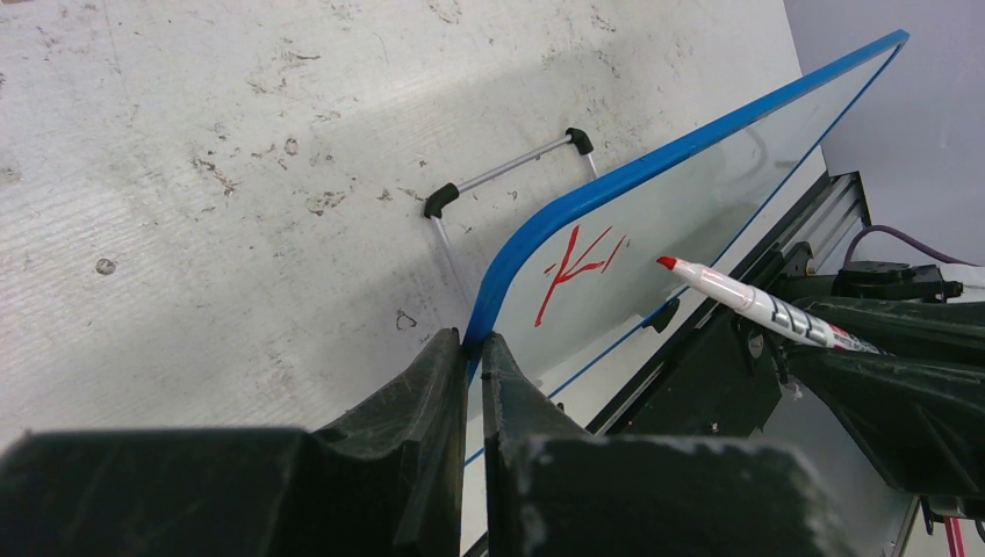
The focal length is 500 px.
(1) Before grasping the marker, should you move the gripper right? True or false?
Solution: true
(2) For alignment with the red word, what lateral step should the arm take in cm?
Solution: 3.0 cm to the right
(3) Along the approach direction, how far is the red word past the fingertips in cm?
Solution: approximately 2.1 cm
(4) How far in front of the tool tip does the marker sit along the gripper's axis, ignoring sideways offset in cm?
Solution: approximately 1.9 cm
